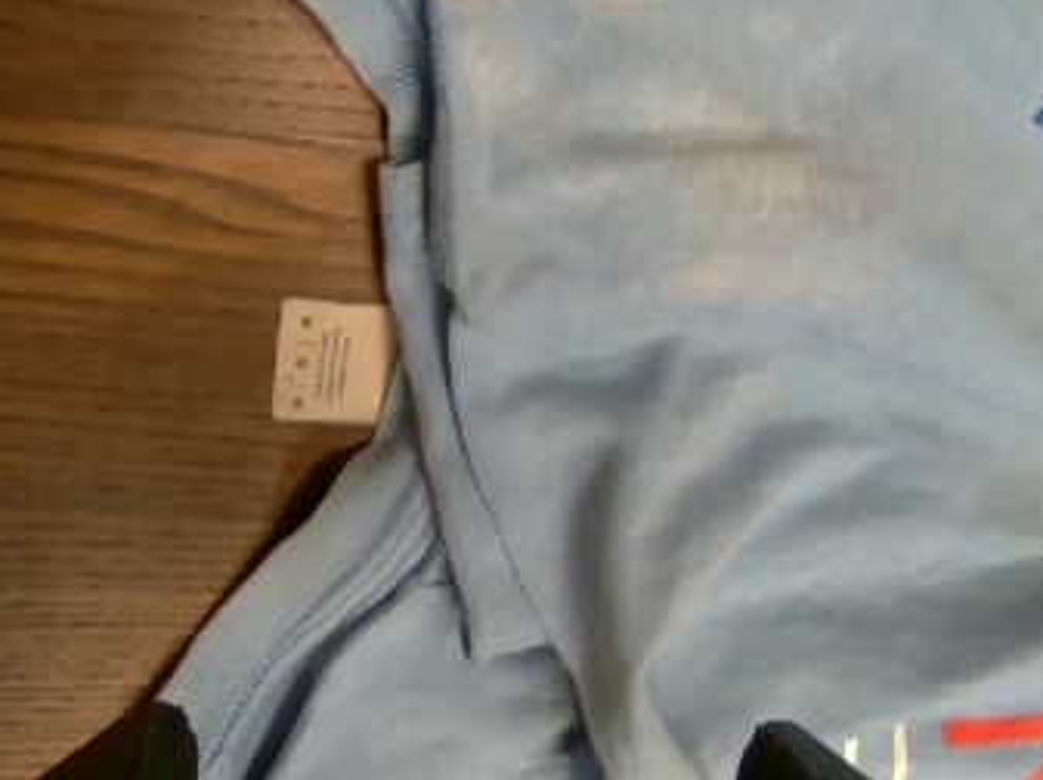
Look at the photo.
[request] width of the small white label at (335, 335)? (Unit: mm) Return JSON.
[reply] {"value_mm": 24}
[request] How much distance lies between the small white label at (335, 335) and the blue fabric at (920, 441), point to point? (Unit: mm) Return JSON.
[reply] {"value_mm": 149}
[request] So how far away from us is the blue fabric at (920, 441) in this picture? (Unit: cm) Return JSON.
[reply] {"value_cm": 25.1}
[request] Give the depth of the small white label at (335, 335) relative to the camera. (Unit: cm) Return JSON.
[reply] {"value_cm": 20.7}
